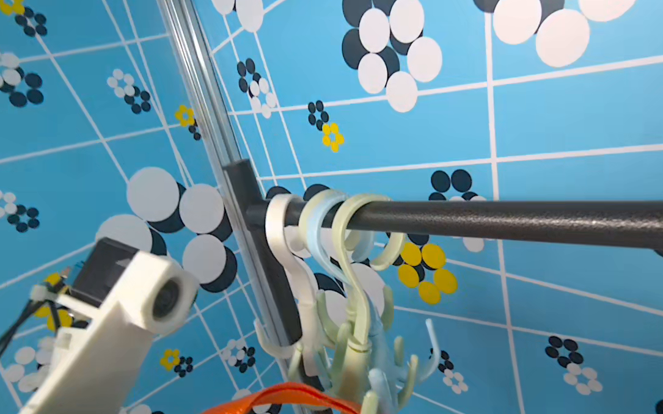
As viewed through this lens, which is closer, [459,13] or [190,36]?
[459,13]

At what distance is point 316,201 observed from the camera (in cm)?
24.6

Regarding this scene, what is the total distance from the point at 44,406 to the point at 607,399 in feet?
1.62

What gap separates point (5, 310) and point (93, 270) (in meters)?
0.45

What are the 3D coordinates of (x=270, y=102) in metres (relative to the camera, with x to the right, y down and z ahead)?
(-0.088, -0.142, 0.614)

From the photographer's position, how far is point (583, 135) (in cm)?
36.3

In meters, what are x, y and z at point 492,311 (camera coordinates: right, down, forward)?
(0.190, 0.116, 0.472)

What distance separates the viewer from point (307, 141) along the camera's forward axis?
58.7 centimetres

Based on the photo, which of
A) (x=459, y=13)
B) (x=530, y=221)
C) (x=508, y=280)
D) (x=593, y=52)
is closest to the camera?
(x=530, y=221)

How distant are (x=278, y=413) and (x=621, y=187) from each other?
0.71m

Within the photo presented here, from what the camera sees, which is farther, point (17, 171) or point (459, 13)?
point (17, 171)

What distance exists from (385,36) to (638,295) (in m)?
0.34

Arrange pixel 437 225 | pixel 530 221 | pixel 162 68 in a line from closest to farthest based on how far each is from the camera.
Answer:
pixel 530 221
pixel 437 225
pixel 162 68

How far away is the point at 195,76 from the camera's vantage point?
652 millimetres

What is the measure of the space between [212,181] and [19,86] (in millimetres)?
275

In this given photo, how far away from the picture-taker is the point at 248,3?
57.5 cm

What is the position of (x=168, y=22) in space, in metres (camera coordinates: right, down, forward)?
(-0.243, -0.257, 0.636)

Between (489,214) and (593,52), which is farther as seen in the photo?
(593,52)

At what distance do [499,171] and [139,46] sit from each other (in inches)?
20.67

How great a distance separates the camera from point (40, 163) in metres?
0.54

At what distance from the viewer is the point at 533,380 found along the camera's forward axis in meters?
0.47

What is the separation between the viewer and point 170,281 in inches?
8.01

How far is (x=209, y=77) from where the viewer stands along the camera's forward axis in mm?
664
